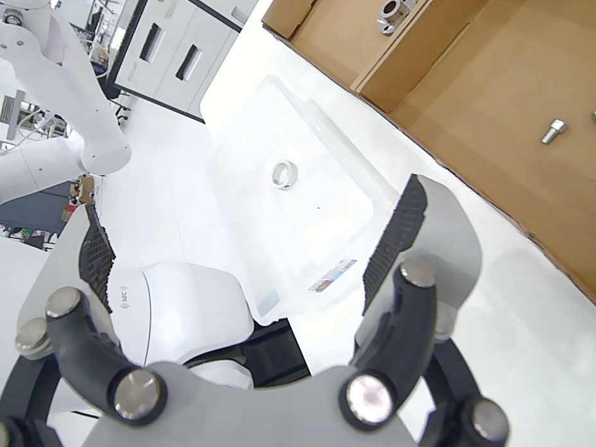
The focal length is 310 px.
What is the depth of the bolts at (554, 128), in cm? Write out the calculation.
True size ≈ 2.4 cm
Edge pixels: (541, 143), (563, 120)
Apparent size = √((563 − 541)² + (143 − 120)²) = 32 px
Distance from the camera = focal length × true size ÷ apparent size = 310 × 2.4 ÷ 32 = 23.2 cm
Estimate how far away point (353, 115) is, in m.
0.43
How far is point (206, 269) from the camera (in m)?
0.59
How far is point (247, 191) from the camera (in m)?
0.61
